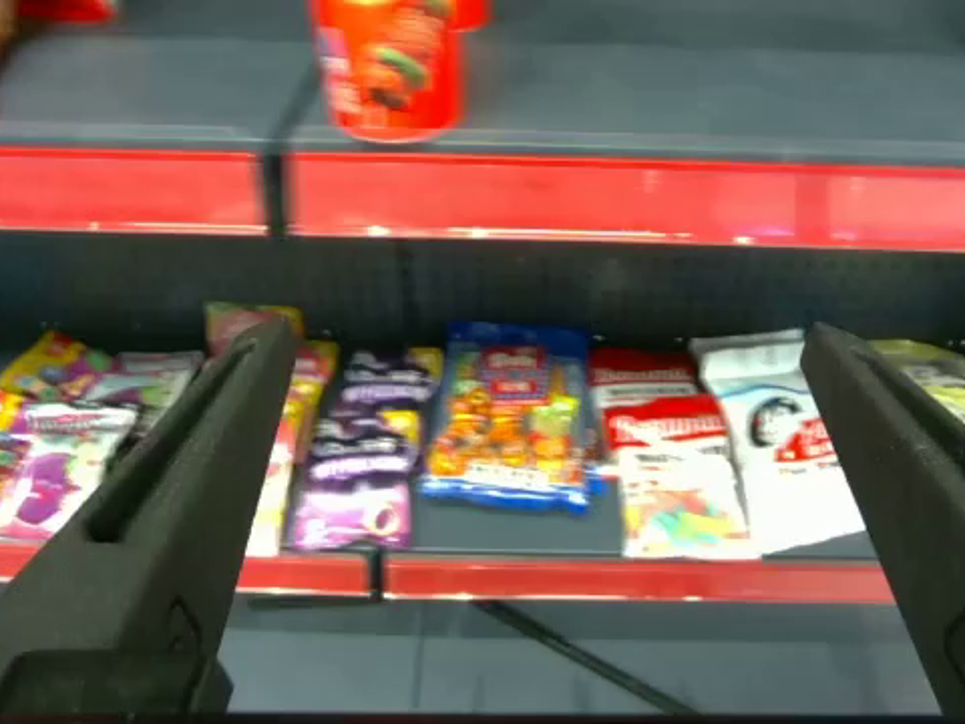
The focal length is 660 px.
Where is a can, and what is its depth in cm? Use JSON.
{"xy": [387, 39], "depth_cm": 28.5}
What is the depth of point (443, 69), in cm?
30.2
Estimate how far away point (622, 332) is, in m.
0.786
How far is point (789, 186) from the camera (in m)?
0.316
